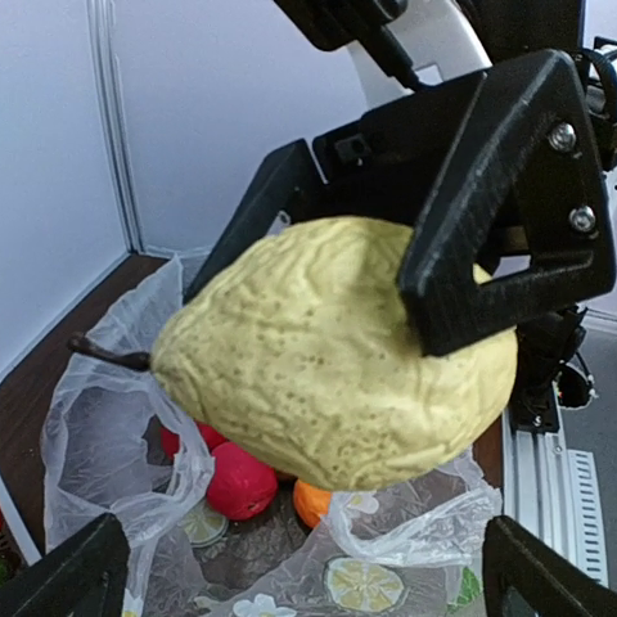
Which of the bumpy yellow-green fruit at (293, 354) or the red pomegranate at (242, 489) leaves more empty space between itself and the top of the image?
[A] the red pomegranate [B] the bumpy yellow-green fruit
[A]
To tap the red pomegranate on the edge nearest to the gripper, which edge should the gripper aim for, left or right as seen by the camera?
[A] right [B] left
[A]
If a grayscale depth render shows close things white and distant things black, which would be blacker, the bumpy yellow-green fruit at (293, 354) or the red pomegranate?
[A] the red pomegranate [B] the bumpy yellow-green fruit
[A]
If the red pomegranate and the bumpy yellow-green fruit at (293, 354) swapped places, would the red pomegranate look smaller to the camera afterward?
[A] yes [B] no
[B]
